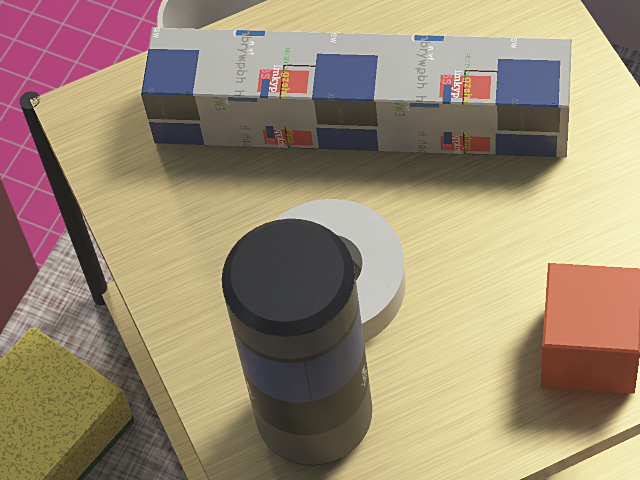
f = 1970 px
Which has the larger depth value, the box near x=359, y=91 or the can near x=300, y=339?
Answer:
the box
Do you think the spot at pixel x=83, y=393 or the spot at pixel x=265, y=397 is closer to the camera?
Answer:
the spot at pixel x=265, y=397
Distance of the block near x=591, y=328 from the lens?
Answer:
85.6 cm
